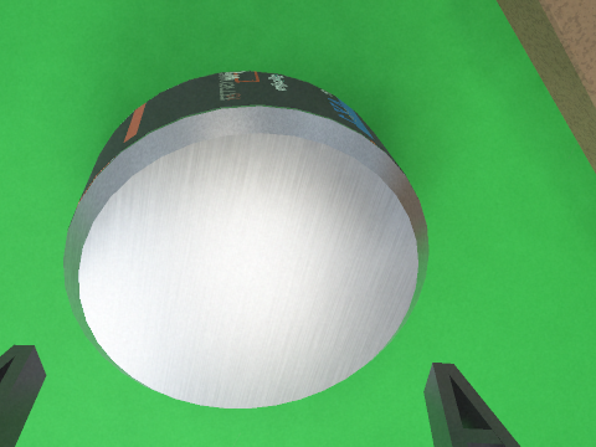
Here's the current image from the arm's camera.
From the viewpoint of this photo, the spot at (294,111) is 10.6 cm away.
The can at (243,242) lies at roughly 11.6 cm from the camera.
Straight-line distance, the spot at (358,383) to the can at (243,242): 10.1 cm.
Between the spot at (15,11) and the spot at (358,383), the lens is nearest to the spot at (15,11).
